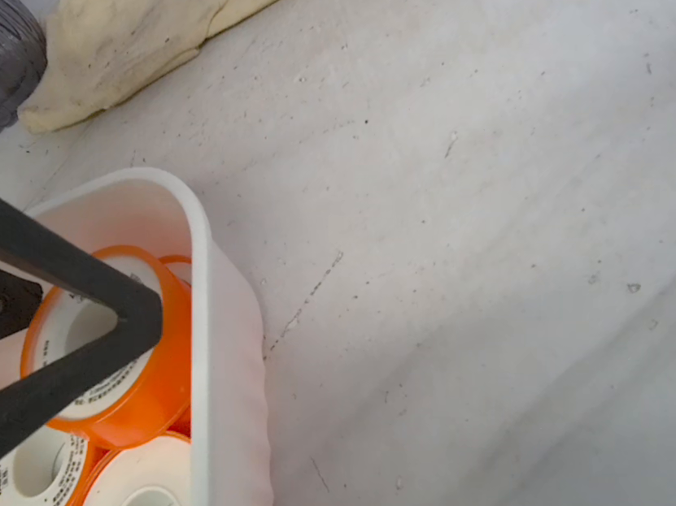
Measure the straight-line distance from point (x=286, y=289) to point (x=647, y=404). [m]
I get 0.139 metres.

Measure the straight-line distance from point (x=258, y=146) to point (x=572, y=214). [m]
I get 0.154 metres.

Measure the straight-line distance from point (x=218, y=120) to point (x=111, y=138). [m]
I get 0.083 metres.

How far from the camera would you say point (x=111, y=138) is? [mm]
I'd say 343 millimetres.

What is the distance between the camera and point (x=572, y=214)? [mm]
Roughly 209 millimetres.

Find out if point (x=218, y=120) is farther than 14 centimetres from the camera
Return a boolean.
True

